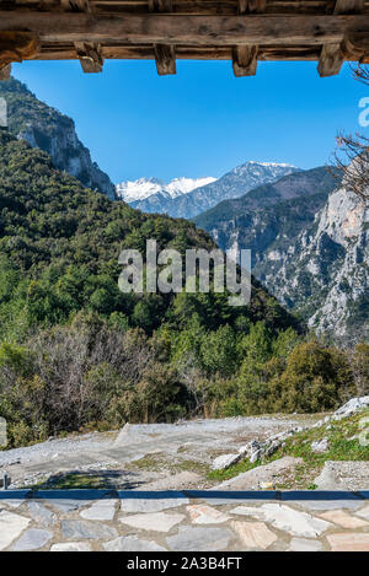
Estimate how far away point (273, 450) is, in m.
5.230
